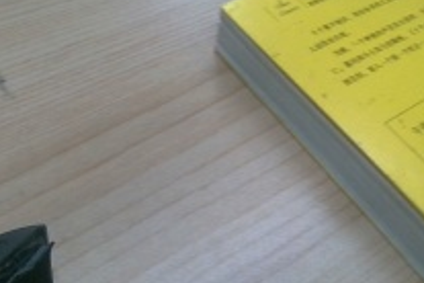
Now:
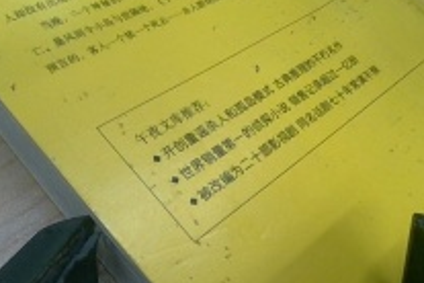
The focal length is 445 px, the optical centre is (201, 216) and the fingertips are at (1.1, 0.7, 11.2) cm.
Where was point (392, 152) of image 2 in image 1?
out of view
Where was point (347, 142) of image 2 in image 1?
out of view
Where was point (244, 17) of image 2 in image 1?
out of view
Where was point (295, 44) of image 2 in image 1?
out of view
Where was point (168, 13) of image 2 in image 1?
[419, 40]
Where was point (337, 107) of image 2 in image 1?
out of view
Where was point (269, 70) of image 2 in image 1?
out of view
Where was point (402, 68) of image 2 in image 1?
out of view
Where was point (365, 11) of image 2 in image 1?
out of view
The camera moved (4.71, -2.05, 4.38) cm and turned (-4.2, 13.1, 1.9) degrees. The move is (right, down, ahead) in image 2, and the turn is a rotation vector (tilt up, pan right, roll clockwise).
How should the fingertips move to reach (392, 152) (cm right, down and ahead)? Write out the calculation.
Match in image 1: out of view, so can't triangulate
Depth ≈ 12.1 cm
Right of the camera = (x - centre x) * depth / focal length = (392 - 201) * 12.1 / 445 = 5.2 cm
Down from the camera = (y - centre y) * depth / focal length = (152 - 216) * 12.1 / 445 = -1.7 cm
From the fingertips = (right, down, depth) - fingertips = (5.2, -1.7, 12.1) - (1.1, 0.7, 11.2) = (4.1, -2.4, 0.9) cm
If I closed now, would that point be between the fingertips? no
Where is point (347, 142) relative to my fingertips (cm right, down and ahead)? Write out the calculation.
Match in image 1: out of view, so can't triangulate
Depth ≈ 11.8 cm
Right of the camera = (x - centre x) * depth / focal length = (347 - 201) * 11.8 / 445 = 3.9 cm
Down from the camera = (y - centre y) * depth / focal length = (142 - 216) * 11.8 / 445 = -2.0 cm
From the fingertips = (right, down, depth) - fingertips = (3.9, -2.0, 11.8) - (1.1, 0.7, 11.2) = (2.8, -2.7, 0.6) cm
If I closed now, would that point be between the fingertips? no
